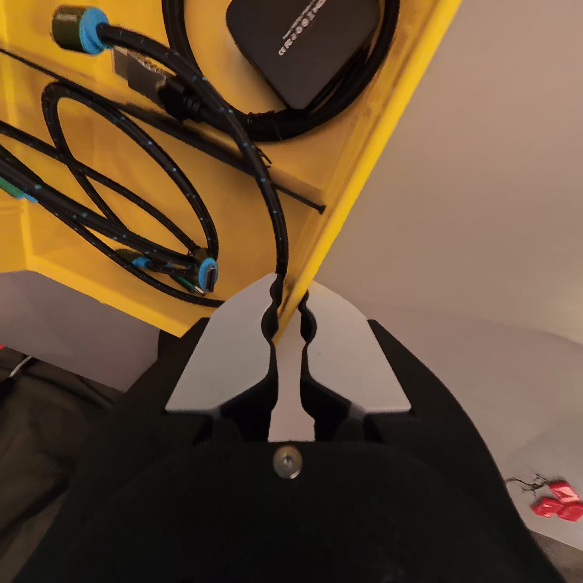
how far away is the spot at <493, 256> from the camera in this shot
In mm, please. 183 mm
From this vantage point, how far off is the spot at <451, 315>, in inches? 8.2 in
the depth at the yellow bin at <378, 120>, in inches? 3.6 in
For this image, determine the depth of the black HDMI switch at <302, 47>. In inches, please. 5.2 in
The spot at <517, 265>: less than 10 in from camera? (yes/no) yes
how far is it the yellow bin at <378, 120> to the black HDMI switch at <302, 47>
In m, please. 0.084 m
